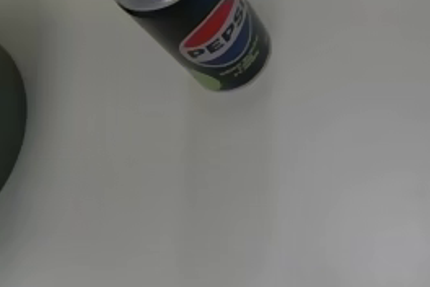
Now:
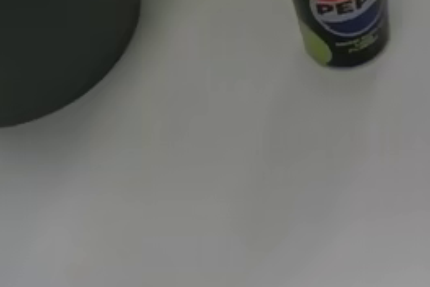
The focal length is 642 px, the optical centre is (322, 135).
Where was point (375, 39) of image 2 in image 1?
[256, 55]
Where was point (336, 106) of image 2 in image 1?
[241, 128]
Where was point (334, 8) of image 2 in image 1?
[205, 50]
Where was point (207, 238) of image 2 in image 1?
out of view
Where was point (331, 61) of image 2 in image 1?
[222, 87]
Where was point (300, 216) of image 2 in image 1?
[242, 244]
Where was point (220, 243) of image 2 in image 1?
out of view
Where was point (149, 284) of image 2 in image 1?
out of view
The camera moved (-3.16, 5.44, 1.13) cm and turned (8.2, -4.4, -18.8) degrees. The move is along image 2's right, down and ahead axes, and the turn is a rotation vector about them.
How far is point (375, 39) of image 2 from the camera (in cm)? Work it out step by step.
Same point in image 1: (256, 55)
Lens distortion: small
Corrected for the turn = (256, 55) rotated by (-8.2, 4.4, 18.8) degrees = (319, 137)
Shift in y = 137 - 39 = 98 px
Pixels from centre = 137 - 135 = 2 px
Depth = (focal length * move down - pixels from centre * move ahead) / shift = (642 * 5.44 - 2 * 1.13) / 98 = (3492.48 - 2.26) / 98 = 3490.22 / 98 = 35.6 cm
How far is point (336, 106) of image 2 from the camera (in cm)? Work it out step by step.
Same point in image 1: (241, 128)
Lens distortion: small
Corrected for the turn = (241, 128) rotated by (-8.2, 4.4, 18.8) degrees = (281, 201)
Shift in y = 201 - 106 = 95 px
Pixels from centre = 201 - 135 = 66 px
Depth = (focal length * move down - pixels from centre * move ahead) / shift = (642 * 5.44 - 66 * 1.13) / 95 = (3492.48 - 74.58) / 95 = 3417.9 / 95 = 36.0 cm
